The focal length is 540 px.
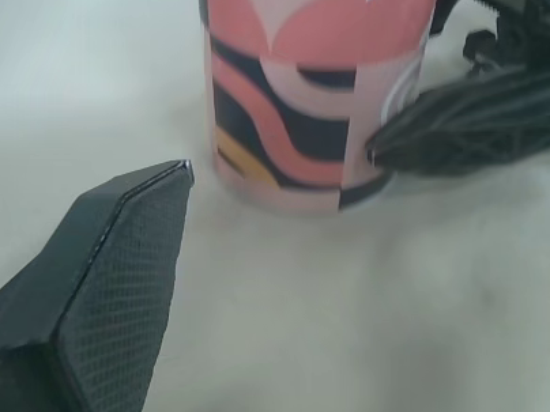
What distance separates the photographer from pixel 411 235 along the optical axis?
16.0 cm

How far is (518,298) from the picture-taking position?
0.14 meters

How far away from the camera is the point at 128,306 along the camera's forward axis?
0.07 m

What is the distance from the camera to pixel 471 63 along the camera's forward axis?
234 millimetres

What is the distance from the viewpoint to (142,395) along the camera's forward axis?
3.14 inches

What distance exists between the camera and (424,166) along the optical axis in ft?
0.49

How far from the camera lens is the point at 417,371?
128 mm

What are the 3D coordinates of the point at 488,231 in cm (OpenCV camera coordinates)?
(6.6, 0.8, 16.1)

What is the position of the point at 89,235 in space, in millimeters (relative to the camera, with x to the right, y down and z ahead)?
(-23, 4, 71)

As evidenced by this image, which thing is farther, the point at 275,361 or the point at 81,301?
the point at 275,361

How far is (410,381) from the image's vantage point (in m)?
0.13

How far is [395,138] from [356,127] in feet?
0.04

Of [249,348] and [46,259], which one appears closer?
[46,259]

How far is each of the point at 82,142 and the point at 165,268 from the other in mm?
108

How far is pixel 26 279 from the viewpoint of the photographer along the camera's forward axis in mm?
67

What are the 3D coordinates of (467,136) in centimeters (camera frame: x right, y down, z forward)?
(5.2, -1.9, 14.0)

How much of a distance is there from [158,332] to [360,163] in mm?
85

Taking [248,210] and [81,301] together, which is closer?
[81,301]

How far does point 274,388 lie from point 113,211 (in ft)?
0.22

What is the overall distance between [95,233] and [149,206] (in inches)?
0.51

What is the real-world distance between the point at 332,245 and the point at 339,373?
40 millimetres
